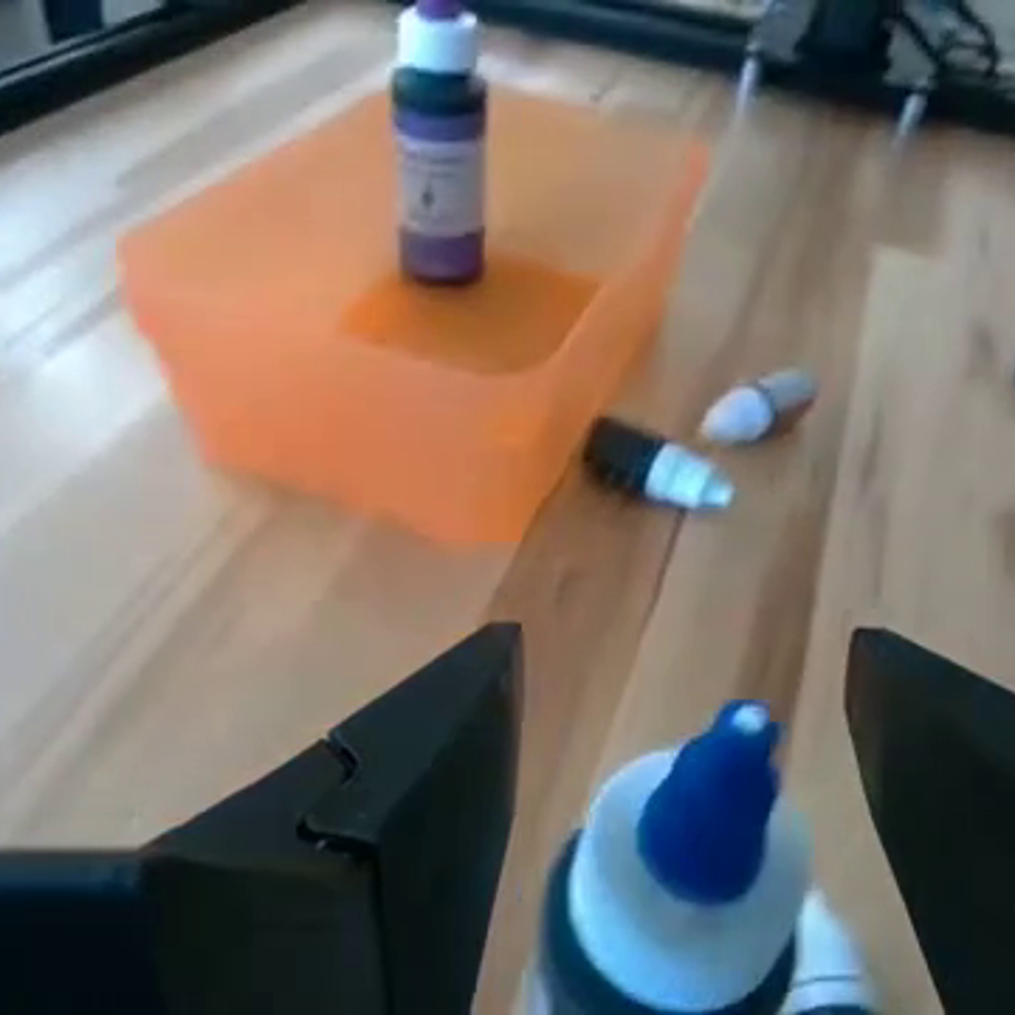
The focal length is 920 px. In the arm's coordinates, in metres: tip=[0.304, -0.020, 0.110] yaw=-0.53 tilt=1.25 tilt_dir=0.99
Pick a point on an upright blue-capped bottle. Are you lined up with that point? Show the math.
Upright blue-capped bottle: pixel (703, 821)
Spot straight below the gripper: below the image
Error right in the image ≈ -0.001 m
Error up in the image ≈ -0.019 m (measured in the arm's xy plane; from this camera angle, the point appears above the landing spot)
Image right, in the arm's axes = (cos(yaw), sin(yaw)) = (cos(-0.53), sin(-0.53)) = (0.863, -0.506)
Image up, in the arm's axes = (-sin(yaw), cos(yaw)) = (0.506, 0.863)
Move = error right × image right + error up × image up = -0.001 × (0.863, -0.506) + (-0.019) × (0.506, 0.863) = (-0.010, -0.016) m
New position = tip + move = (0.304, -0.020) + (-0.010, -0.016) = (0.294, -0.036) m
Length of the move = √((-0.010)² + (-0.016)²) = 0.019 m
Lined up (within 0.02 m)? 0.019 < 0.02, so yes
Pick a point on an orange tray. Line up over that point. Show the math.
Orange tray: pixel (359, 424)
Spot straight below the gripper: below the image
Error right in the image ≈ -0.072 m
Error up in the image ≈ 0.132 m
Image right, in the arm's axes = (cos(yaw), sin(yaw)) = (cos(-0.53), sin(-0.53)) = (0.863, -0.506)
Image up, in the arm's axes = (-sin(yaw), cos(yaw)) = (0.506, 0.863)
Move = error right × image right + error up × image up = -0.072 × (0.863, -0.506) + 0.132 × (0.506, 0.863) = (0.005, 0.150) m
New position = tip + move = (0.304, -0.020) + (0.005, 0.150) = (0.309, 0.130) m
Length of the move = √(0.005² + 0.150²) = 0.150 m
Lined up already (within 0.02 m)? 0.150 ≥ 0.02, so no
